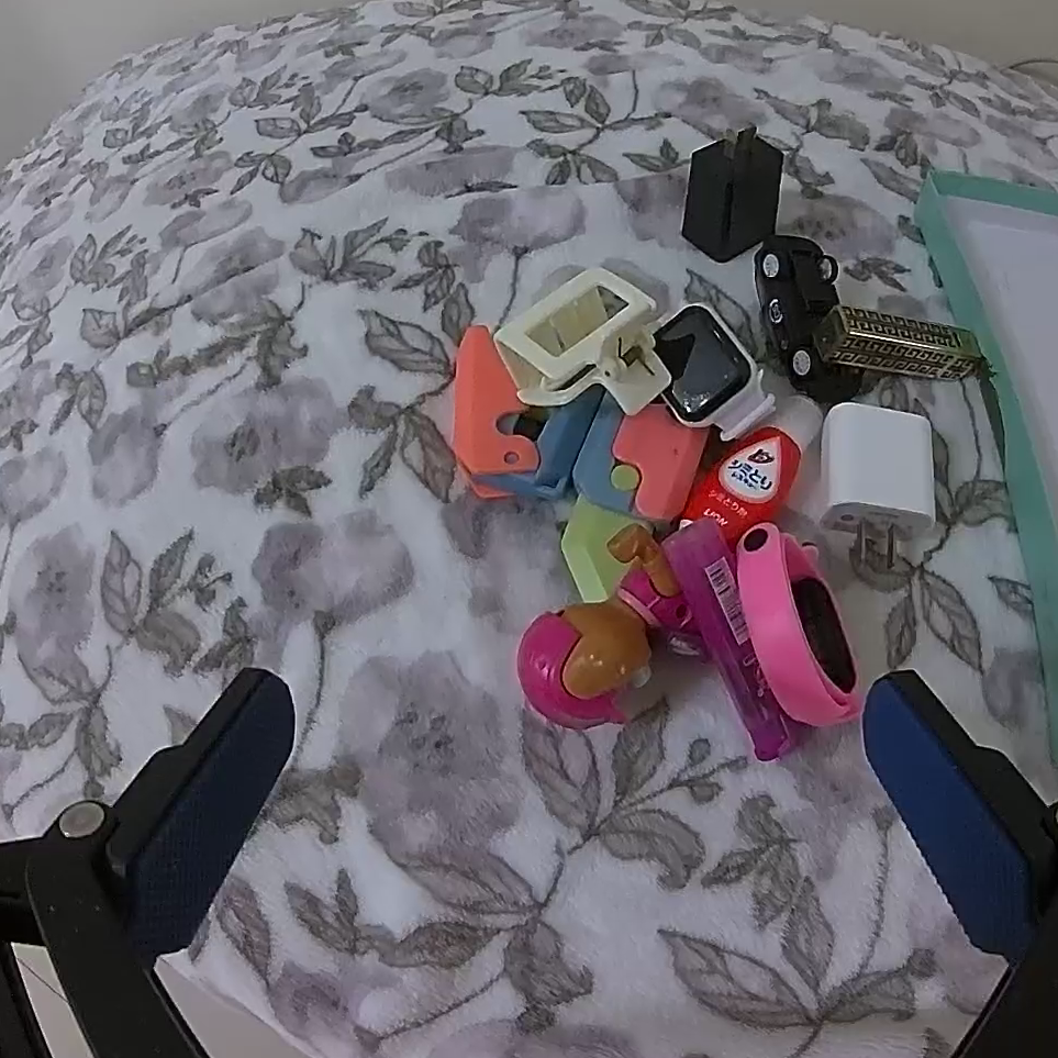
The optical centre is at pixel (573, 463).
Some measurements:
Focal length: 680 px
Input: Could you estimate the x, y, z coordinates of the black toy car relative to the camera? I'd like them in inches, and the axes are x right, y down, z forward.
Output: (3.6, -3.4, 10.2)
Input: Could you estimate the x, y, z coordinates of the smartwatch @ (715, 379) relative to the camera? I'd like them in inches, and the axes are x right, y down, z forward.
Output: (1.9, -1.4, 9.1)
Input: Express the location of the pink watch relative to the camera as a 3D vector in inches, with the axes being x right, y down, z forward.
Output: (2.5, 1.8, 7.1)
